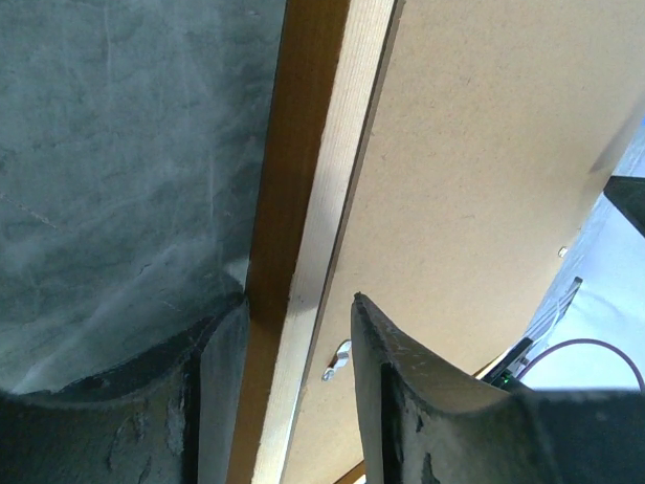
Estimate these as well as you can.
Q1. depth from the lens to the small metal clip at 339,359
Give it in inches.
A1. 7.8 in

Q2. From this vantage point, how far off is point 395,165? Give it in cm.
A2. 15.4 cm

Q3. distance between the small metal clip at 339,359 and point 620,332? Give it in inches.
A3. 27.7 in

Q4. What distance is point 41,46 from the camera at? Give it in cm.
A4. 7.8 cm

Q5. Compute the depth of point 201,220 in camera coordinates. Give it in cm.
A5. 12.3 cm

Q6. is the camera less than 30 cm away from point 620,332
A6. no

